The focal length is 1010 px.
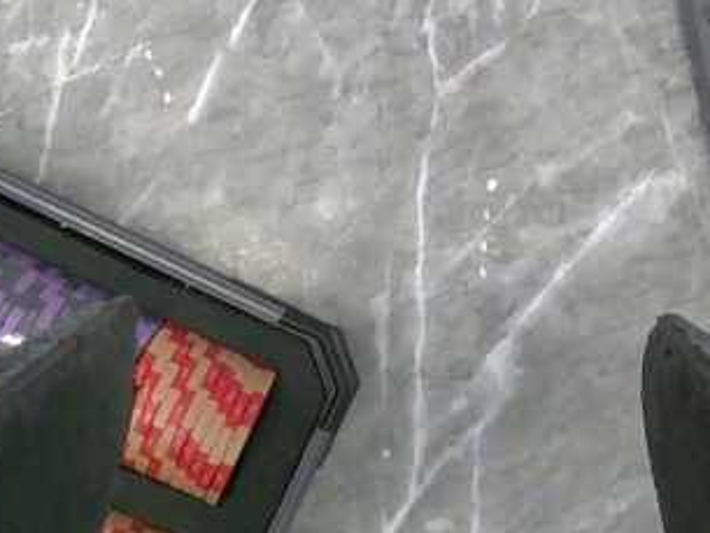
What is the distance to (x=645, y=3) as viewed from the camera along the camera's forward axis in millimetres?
341

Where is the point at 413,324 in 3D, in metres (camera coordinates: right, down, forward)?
(0.020, 0.019, 0.334)

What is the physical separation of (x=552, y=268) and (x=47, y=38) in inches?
7.24

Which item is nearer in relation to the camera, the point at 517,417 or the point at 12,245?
the point at 12,245

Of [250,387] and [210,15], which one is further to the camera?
[210,15]

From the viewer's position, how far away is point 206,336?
278 millimetres

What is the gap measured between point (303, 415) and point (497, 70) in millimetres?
137

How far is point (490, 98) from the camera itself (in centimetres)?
33.8

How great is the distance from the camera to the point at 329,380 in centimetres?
28.0

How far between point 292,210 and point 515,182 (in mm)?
76

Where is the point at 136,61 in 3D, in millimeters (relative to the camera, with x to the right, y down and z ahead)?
(-72, -68, 335)

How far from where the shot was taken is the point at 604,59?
0.340 meters

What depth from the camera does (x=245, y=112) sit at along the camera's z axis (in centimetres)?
33.5

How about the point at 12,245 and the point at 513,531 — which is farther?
the point at 513,531

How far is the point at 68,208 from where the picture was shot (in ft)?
0.922

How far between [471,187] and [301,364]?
9.4 centimetres

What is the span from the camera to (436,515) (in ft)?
1.089

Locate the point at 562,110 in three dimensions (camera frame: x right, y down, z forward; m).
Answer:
(0.072, -0.054, 0.339)

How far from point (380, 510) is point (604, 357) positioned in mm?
90

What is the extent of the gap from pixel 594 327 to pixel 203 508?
14.2cm

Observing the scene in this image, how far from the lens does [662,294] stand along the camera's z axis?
337 millimetres
